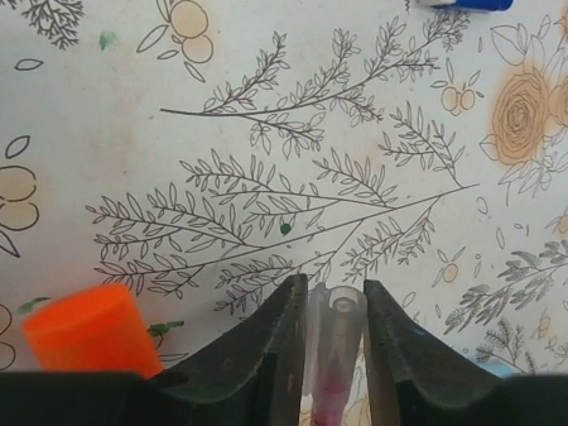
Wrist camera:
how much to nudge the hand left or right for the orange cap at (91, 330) 6.0cm left, approximately.
